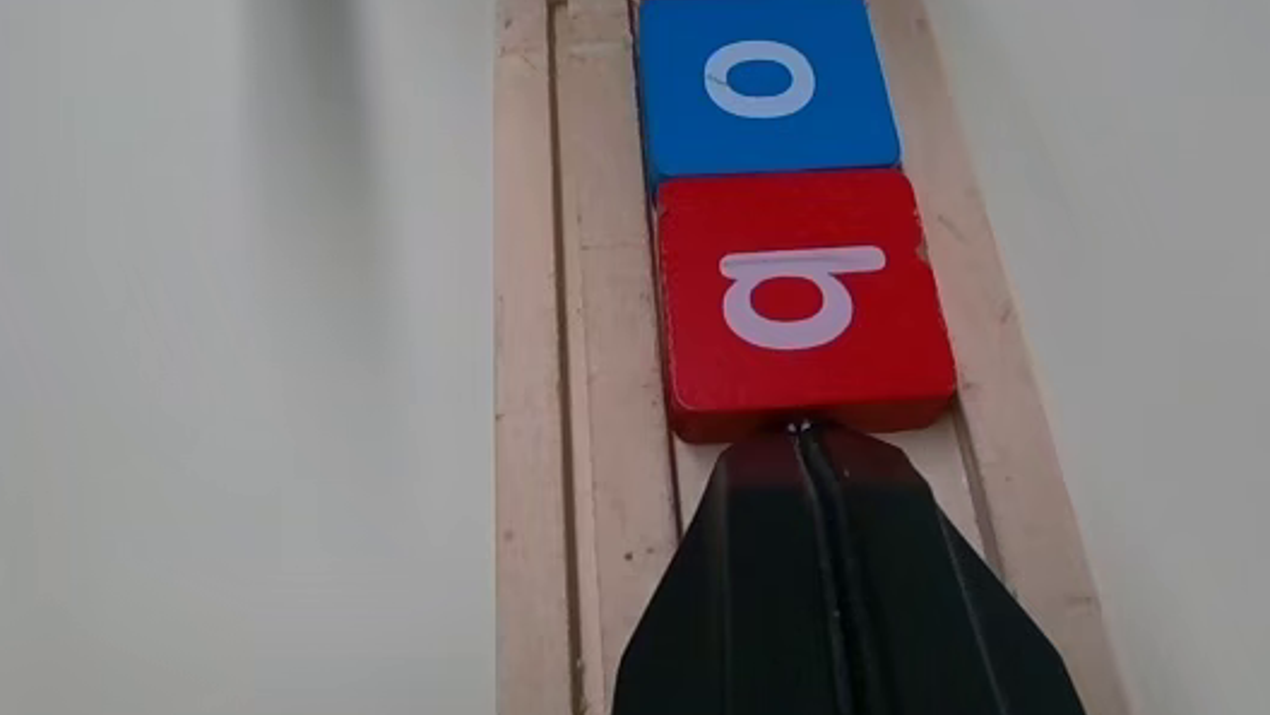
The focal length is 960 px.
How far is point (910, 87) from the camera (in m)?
0.131
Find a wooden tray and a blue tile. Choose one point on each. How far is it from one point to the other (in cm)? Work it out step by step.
Wooden tray: pixel (597, 480), depth ≈ 10.5 cm
Blue tile: pixel (782, 102), depth ≈ 12.1 cm
Difference in the image plane ≈ 5.1 cm
Depth difference = 12.1 - 10.5 = 1.6 cm
Distance = √(difference in the image plane² + depth difference²) = √(5.1² + 1.6²) = 5.3 cm
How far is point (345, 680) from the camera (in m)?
0.100
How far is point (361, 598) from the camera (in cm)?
10.4
